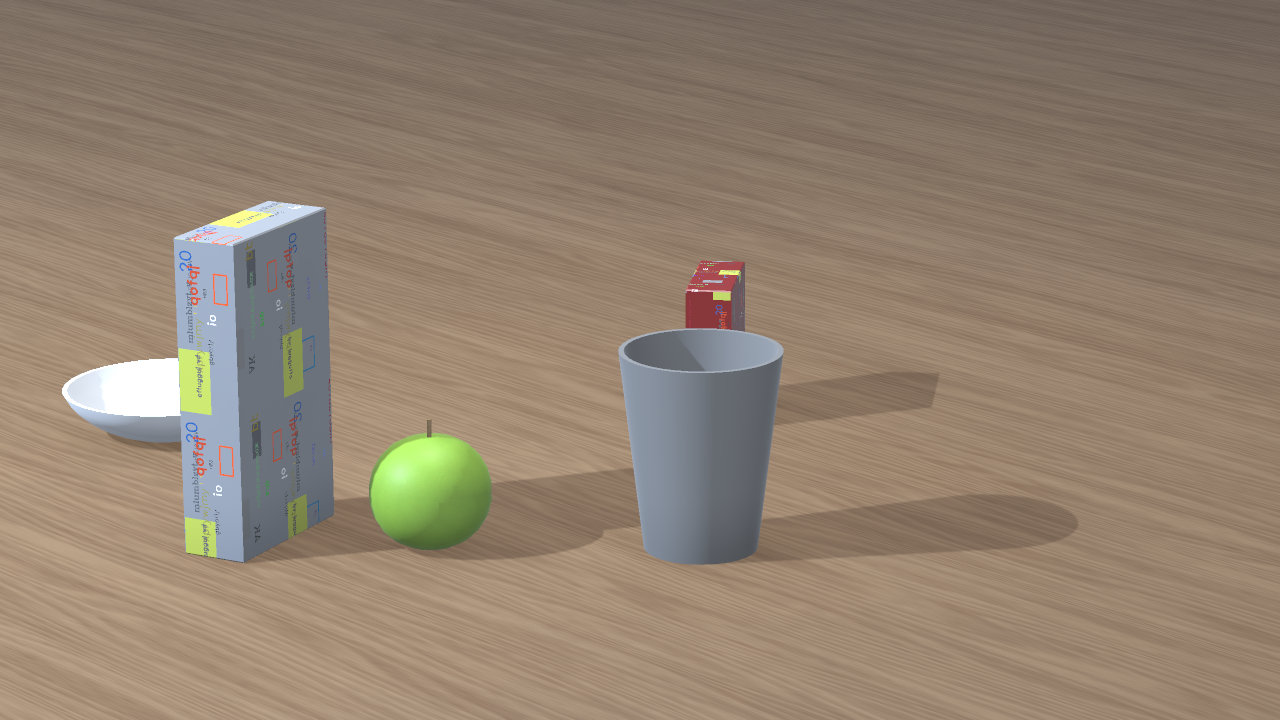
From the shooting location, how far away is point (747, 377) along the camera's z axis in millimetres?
2088

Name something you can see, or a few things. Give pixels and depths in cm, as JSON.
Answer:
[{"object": "box", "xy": [254, 379], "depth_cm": 211.4}]

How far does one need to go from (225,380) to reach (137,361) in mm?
332

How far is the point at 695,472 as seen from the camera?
2102 mm

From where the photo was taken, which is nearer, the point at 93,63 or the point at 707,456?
the point at 707,456

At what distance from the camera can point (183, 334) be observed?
2108 millimetres

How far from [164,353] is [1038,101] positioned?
101.9 centimetres

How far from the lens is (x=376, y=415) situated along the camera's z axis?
2.401m

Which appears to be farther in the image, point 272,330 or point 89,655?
point 272,330

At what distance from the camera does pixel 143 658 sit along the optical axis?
1984mm

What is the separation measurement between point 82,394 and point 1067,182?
3.055 feet

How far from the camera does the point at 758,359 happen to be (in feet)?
7.054

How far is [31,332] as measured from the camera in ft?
8.500

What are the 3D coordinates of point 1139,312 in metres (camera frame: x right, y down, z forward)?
(0.340, -0.032, 2.630)

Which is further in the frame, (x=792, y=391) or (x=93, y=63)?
(x=93, y=63)

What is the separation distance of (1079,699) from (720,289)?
505 millimetres

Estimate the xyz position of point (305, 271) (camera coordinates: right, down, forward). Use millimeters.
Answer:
(-186, -49, 2148)

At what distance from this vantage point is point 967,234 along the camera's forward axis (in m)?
2.842
